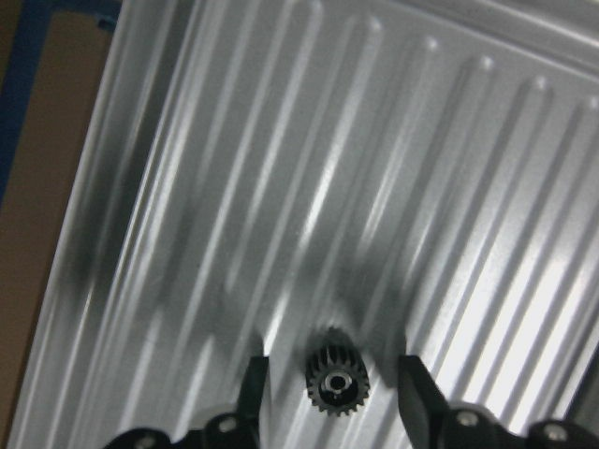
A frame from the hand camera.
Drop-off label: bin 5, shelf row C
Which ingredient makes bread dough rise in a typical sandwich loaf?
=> Yeast
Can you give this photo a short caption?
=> Small gear on a ridged metal surface
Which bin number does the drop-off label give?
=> Bin 5
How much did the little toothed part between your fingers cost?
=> I can't tell its price from a photo.
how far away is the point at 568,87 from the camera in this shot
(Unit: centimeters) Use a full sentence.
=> Judging by eye, the point at 568,87 is 14.2 cm from the camera.
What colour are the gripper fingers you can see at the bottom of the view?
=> They are black.
